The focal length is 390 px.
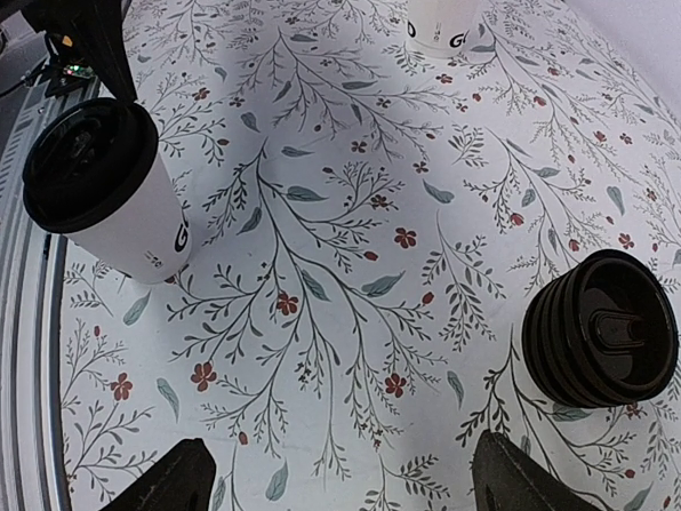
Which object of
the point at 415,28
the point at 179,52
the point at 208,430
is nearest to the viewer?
the point at 208,430

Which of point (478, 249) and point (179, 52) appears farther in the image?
point (179, 52)

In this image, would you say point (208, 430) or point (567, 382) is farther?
point (208, 430)

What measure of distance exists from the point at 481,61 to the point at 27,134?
21.35 inches

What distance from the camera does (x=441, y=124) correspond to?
1.086ft

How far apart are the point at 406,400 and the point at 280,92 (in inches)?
11.65

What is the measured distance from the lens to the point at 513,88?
1.177 feet

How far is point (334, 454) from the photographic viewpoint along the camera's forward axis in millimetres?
212

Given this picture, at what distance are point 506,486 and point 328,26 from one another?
18.65 inches

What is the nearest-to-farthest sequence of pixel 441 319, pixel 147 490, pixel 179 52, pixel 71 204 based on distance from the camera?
1. pixel 147 490
2. pixel 71 204
3. pixel 441 319
4. pixel 179 52

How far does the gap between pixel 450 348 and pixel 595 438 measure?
0.127 metres

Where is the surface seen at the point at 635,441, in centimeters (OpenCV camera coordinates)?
(21.3, 13.2, 20.1)

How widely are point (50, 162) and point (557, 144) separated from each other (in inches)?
15.67

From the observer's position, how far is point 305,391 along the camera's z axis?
0.230 meters

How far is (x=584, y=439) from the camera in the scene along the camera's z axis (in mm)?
207

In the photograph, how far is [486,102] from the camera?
0.347m

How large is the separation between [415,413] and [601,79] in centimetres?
45.4

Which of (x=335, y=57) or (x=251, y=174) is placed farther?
(x=335, y=57)

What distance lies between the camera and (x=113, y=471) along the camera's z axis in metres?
0.201

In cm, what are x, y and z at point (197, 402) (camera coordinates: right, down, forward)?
(-9.2, 9.4, 22.5)

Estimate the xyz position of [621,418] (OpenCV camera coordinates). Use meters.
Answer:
(0.200, 0.115, 0.210)

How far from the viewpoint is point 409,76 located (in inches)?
14.32

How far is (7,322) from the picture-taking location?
0.246 metres
